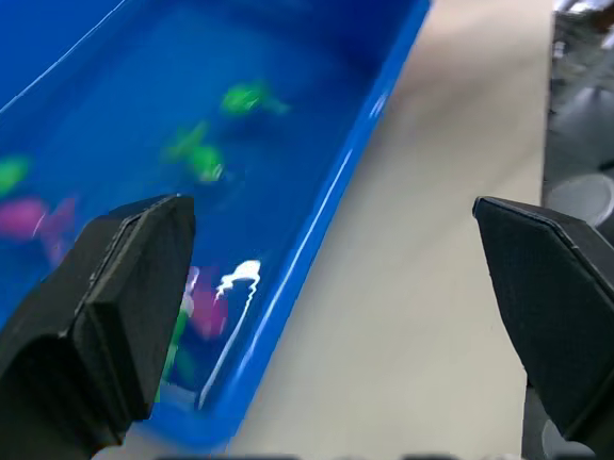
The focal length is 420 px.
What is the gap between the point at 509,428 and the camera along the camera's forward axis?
218 millimetres

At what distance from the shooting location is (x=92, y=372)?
0.058 meters

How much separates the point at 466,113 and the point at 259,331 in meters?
0.287

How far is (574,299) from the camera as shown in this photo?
0.215 ft

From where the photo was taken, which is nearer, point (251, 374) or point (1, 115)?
point (251, 374)

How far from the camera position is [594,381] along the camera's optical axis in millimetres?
62

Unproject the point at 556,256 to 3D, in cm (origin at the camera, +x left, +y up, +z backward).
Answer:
(-4.2, -0.4, -6.9)

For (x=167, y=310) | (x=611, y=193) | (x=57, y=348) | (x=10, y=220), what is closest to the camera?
(x=57, y=348)

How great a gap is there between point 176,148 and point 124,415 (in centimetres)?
19.7

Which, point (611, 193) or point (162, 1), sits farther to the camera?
point (611, 193)

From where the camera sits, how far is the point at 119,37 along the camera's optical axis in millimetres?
265

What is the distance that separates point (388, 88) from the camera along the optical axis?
0.755ft

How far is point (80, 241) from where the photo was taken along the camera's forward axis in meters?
0.067

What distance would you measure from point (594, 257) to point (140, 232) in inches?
2.87

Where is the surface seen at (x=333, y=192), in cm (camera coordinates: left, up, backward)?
(-1.2, 1.7, -19.1)

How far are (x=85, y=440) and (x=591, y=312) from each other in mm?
79

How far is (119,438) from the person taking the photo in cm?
6.8

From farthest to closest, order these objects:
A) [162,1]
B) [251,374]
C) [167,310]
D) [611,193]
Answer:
[611,193], [162,1], [251,374], [167,310]

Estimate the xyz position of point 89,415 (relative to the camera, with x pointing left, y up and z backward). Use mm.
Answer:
(32, -28, -62)

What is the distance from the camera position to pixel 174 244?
8.4 cm

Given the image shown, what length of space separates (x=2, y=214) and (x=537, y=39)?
19.56 inches

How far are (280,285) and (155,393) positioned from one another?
0.090 meters

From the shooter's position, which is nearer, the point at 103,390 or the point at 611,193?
the point at 103,390
